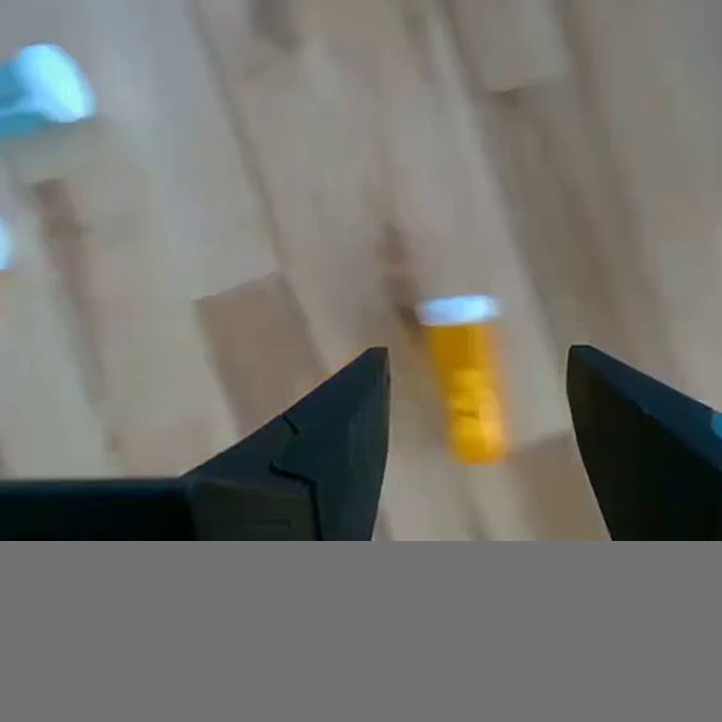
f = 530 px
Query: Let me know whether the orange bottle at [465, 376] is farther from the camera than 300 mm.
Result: no
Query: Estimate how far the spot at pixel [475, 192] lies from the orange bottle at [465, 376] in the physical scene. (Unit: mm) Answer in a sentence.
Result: The distance of the orange bottle at [465, 376] from the spot at pixel [475, 192] is about 75 mm.
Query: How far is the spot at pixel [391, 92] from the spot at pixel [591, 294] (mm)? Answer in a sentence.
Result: The spot at pixel [391, 92] and the spot at pixel [591, 294] sit about 118 mm from each other.
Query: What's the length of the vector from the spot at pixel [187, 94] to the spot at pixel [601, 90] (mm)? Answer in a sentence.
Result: distance from the spot at pixel [187, 94] to the spot at pixel [601, 90] is roughly 169 mm
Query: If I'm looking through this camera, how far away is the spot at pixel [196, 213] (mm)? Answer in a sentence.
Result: The spot at pixel [196, 213] has a depth from the camera of 222 mm.
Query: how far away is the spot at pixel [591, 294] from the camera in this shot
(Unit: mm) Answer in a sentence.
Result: Looking through the camera, the spot at pixel [591, 294] is about 214 mm away.
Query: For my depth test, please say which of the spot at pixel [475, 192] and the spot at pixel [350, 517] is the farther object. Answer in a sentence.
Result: Of the spot at pixel [475, 192] and the spot at pixel [350, 517], the more distant from the viewpoint is the spot at pixel [475, 192].
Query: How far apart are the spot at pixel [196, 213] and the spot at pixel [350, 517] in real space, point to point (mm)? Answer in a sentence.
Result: The spot at pixel [196, 213] and the spot at pixel [350, 517] sit about 170 mm from each other.
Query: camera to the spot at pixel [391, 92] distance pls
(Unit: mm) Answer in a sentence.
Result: From where the picture was taken, the spot at pixel [391, 92] is about 218 mm away.
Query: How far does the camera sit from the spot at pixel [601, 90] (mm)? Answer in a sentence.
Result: From where the picture was taken, the spot at pixel [601, 90] is about 214 mm away.
